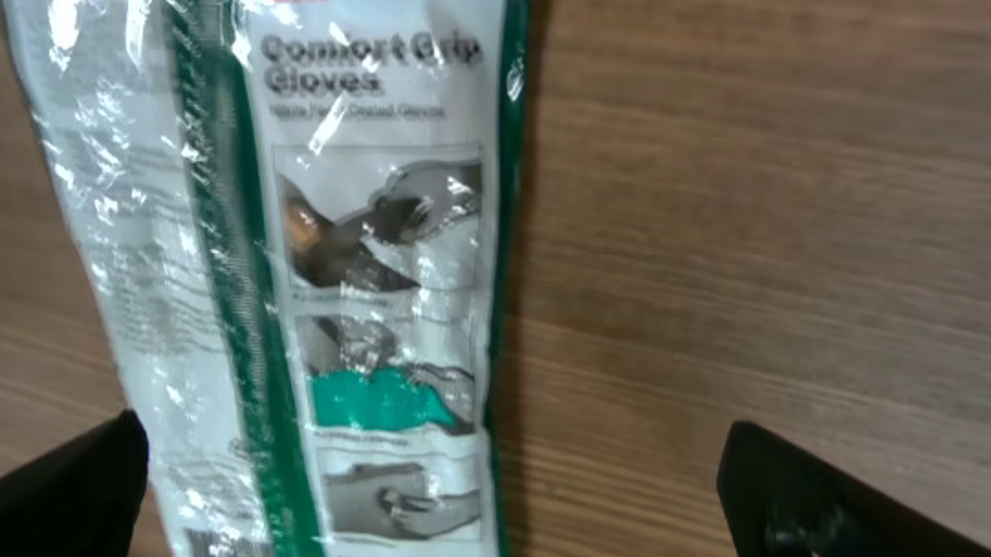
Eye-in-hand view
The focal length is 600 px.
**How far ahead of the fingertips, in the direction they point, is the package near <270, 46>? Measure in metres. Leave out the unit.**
0.070

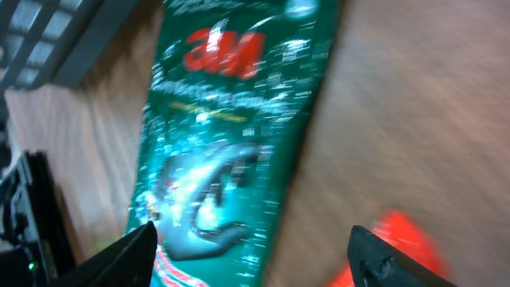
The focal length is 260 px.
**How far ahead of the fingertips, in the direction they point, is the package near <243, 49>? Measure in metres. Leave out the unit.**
0.111

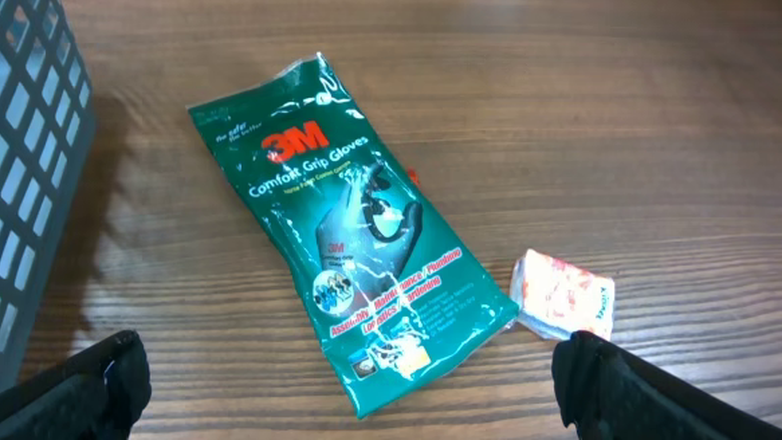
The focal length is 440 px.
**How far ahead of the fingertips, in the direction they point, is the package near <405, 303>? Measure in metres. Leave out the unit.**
0.178

